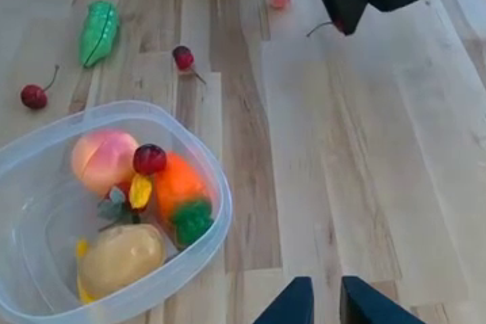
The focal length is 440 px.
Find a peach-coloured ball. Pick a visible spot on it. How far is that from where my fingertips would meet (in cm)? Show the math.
Where the fingertips would meet: pixel (329, 295), depth ≈ 10.9 cm
Peach-coloured ball: pixel (102, 155), depth ≈ 33.2 cm
Forward = object depth − fingertip depth = 33.2 − 10.9 = 22.3 cm
Right of the fingertips ≈ -15.0 cm
Down from the fingertips ≈ -6.8 cm
Total distance = √(forward² + right² + down²) = √(22.3² + (-15.0)² + (-6.8)²) = 27.7 cm
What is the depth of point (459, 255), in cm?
33.8
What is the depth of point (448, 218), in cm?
35.8
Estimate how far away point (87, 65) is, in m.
0.455
